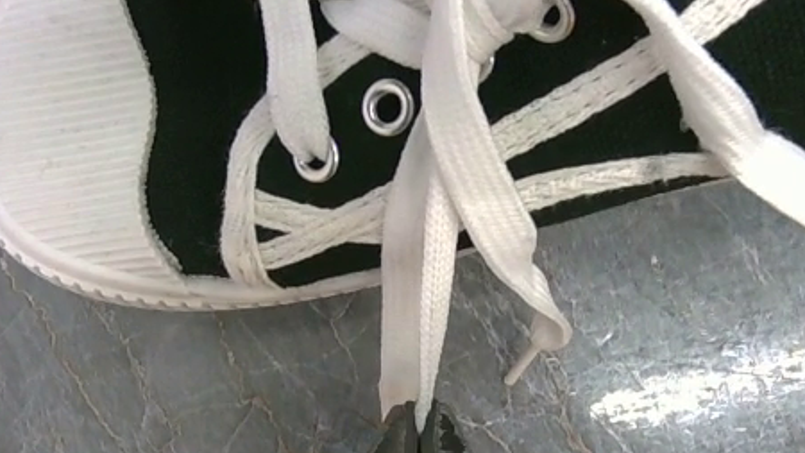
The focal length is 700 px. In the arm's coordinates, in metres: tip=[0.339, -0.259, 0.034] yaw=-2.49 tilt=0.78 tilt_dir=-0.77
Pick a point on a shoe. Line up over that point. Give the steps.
Shoe: pixel (195, 77)
Spot straight below the gripper: (438, 396)
Error right in the image ≈ -0.040 m
Error up in the image ≈ 0.068 m
Image right, in the arm's axes = (cos(yaw), sin(yaw)) = (cos(-2.49), sin(-2.49)) = (-0.795, -0.606)
Image up, in the arm's axes = (-sin(yaw), cos(yaw)) = (0.606, -0.795)
Move = error right * image right + error up * image up = -0.040 * (-0.795, -0.606) + 0.068 * (0.606, -0.795) = (0.073, -0.030) m
Target = tip + move = (0.339, -0.259) + (0.073, -0.030) = (0.412, -0.289) m
Length of the move = sqrt(0.073^2 + (-0.030)^2) = 0.079 m
Lined up to begin with (within 0.02 m)? 0.079 >= 0.02, so no
